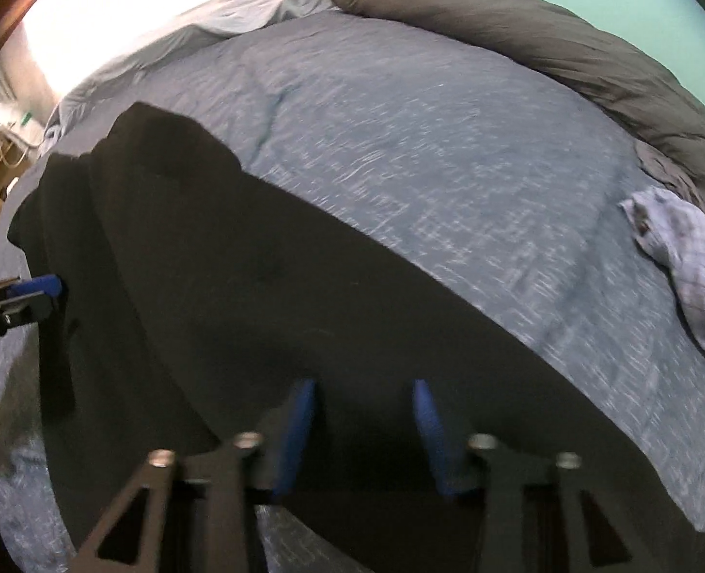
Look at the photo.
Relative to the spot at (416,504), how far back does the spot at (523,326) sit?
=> Approximately 54 mm.
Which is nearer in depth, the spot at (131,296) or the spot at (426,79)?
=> It's the spot at (131,296).
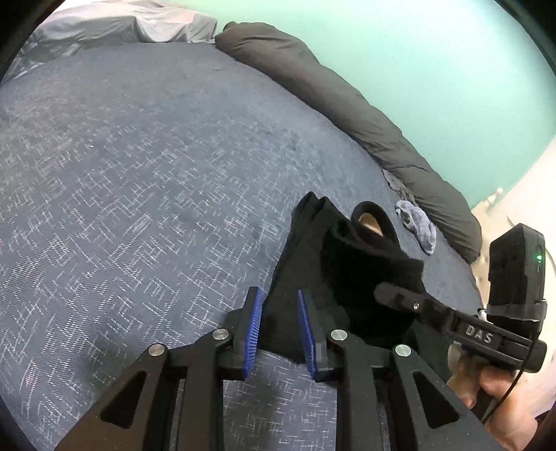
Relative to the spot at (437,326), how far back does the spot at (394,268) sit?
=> Approximately 56 mm.
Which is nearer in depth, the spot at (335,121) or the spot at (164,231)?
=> It's the spot at (164,231).
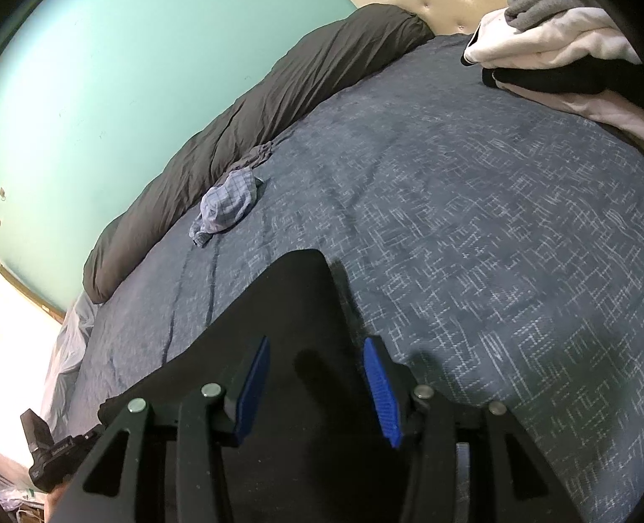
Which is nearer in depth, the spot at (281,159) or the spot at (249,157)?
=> It's the spot at (281,159).
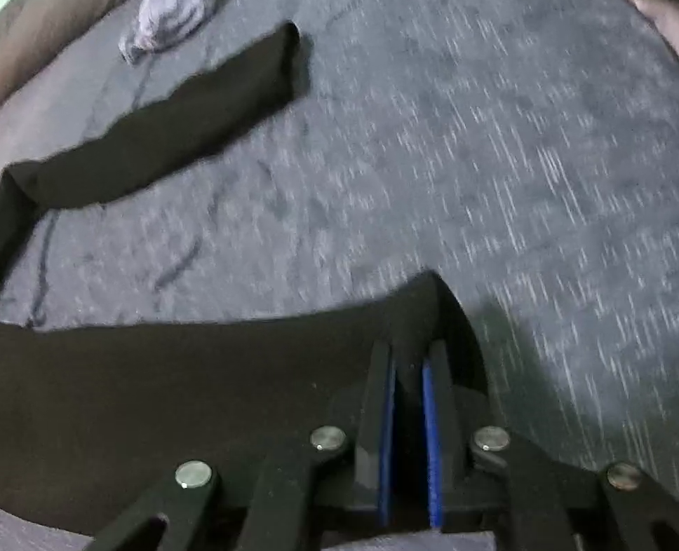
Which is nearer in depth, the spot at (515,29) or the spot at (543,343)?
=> It's the spot at (543,343).
